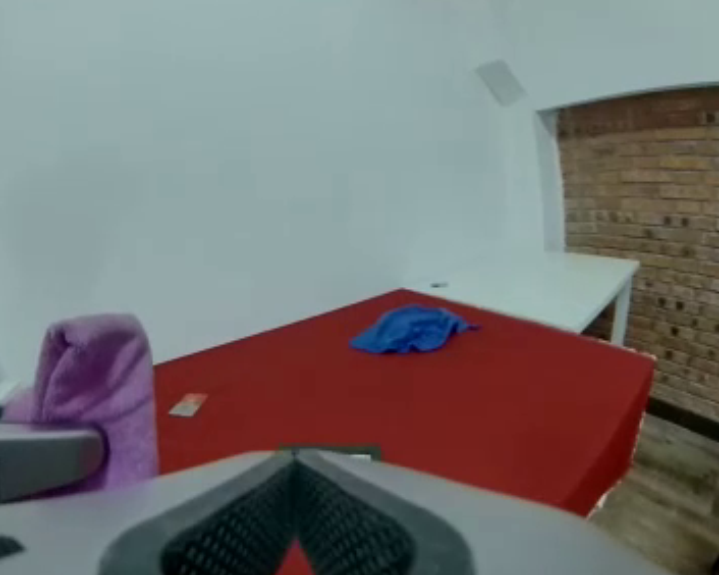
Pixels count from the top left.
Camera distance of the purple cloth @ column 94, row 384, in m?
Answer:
0.107 metres.
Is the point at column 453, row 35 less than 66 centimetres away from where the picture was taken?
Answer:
Nope.
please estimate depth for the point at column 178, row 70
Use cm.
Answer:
65.7 centimetres.
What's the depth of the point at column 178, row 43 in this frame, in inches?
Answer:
25.3 inches.
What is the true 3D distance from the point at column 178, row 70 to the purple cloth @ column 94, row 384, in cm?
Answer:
93.0 centimetres.
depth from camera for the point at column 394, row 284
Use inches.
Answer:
45.6 inches.
